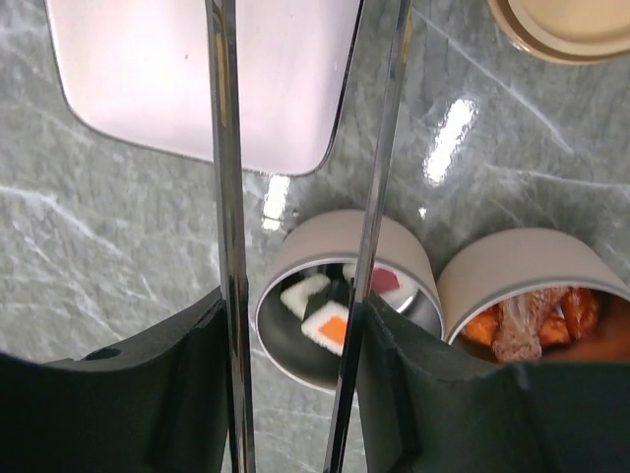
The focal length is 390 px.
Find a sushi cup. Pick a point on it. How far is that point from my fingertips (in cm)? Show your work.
Where the fingertips would meet: at (298, 285), depth ≈ 14.9 cm
Sushi cup: at (510, 263), depth ≈ 22.1 cm
Ahead = object depth − fingertip depth = 22.1 − 14.9 = 7.2 cm
Right of the fingertips ≈ 11.9 cm
Down from the fingertips ≈ -0.4 cm
Straight-line distance = √(ahead² + right² + down²) = √(7.2² + 11.9² + (-0.4)²) = 13.9 cm
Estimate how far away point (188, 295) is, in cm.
32.5
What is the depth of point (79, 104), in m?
0.215
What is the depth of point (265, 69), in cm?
20.8
